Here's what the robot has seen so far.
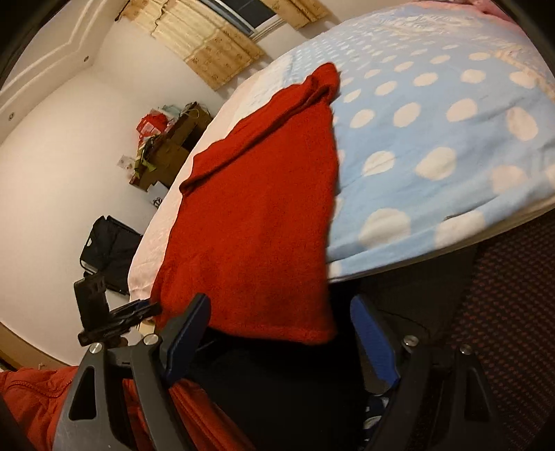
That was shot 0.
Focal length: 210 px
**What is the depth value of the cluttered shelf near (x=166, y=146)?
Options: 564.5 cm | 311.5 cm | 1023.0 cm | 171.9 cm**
171.9 cm

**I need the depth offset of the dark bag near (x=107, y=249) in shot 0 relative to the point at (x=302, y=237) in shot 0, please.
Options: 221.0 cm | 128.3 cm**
128.3 cm

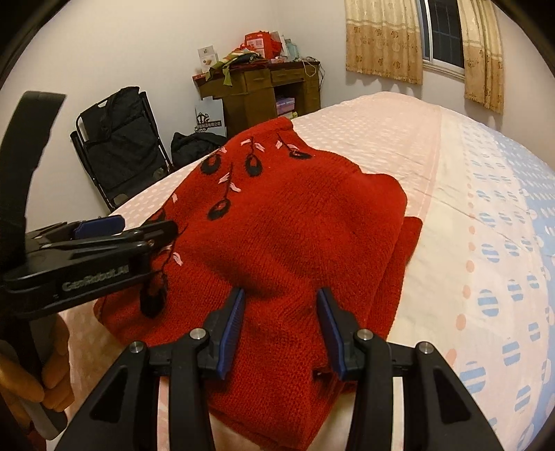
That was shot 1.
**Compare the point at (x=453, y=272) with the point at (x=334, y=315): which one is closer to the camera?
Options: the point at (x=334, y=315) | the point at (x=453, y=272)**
the point at (x=334, y=315)

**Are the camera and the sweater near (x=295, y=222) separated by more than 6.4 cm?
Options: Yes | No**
Yes

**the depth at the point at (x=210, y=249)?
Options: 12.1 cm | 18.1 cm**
12.1 cm

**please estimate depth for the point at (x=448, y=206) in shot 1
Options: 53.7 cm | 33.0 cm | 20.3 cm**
20.3 cm

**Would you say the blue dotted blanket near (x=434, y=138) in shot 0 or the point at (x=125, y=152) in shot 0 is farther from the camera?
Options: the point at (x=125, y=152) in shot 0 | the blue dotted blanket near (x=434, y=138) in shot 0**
the point at (x=125, y=152) in shot 0

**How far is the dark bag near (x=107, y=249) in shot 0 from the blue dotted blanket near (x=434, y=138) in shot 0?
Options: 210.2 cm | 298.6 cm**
210.2 cm

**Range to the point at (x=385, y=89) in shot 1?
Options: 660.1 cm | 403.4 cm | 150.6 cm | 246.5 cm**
150.6 cm

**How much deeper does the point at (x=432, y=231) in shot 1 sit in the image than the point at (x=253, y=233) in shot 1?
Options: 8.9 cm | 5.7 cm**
5.7 cm

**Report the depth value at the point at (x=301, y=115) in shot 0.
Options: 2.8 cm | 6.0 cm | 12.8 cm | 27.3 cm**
27.3 cm

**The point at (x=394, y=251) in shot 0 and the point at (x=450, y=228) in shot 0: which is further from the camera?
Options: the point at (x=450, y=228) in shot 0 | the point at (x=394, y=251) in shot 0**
the point at (x=394, y=251) in shot 0

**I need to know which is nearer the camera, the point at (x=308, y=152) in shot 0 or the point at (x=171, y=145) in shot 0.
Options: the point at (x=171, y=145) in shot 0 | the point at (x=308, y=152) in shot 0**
the point at (x=308, y=152) in shot 0

